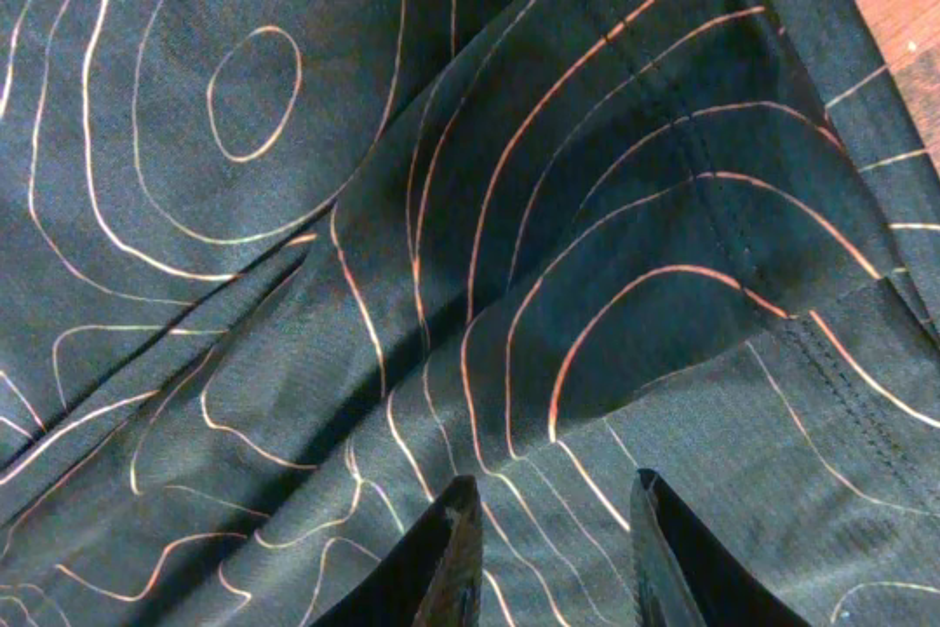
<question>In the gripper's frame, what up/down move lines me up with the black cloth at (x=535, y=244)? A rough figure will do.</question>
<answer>You'd move 4 centimeters up.</answer>
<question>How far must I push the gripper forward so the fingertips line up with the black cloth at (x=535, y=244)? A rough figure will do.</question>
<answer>The black cloth at (x=535, y=244): 3 centimeters.</answer>
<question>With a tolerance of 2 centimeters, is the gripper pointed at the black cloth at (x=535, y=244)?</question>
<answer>no</answer>
